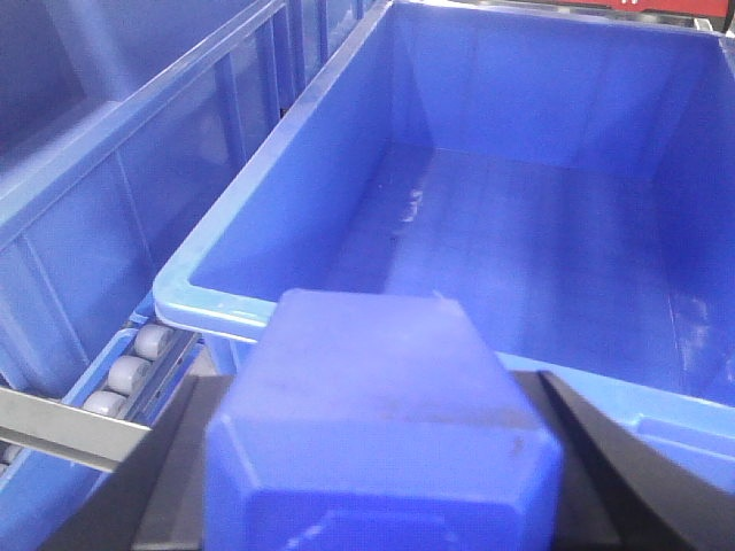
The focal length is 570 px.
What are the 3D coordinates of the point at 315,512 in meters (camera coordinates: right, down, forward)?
(-0.006, 0.027, 0.060)

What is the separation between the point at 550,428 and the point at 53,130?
2.659 feet

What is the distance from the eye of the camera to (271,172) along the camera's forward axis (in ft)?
1.230

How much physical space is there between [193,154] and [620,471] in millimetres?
506

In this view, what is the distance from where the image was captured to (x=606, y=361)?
1.514 ft

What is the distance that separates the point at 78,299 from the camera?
0.423 meters

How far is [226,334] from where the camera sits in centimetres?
27.8

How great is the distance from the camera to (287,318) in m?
0.099

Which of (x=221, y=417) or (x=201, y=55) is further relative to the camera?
(x=201, y=55)

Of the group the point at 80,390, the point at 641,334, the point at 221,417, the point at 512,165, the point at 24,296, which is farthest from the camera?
the point at 512,165

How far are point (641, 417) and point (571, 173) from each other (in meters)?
0.466

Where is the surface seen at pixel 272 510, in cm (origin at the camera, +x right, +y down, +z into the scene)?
(-1.0, 2.7, 6.0)

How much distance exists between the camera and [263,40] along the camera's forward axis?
24.35 inches

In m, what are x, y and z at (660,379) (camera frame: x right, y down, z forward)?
(0.229, 0.096, 0.448)

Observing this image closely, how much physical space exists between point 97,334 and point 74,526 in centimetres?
42.6

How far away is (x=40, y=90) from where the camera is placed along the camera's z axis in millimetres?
752

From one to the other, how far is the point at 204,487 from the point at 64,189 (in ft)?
1.180

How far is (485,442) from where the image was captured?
0.218 ft

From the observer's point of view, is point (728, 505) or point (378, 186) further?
point (378, 186)

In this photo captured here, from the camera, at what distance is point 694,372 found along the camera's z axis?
433mm

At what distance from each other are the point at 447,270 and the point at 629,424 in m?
0.310

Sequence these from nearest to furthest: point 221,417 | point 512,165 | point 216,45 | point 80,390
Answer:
1. point 221,417
2. point 80,390
3. point 216,45
4. point 512,165
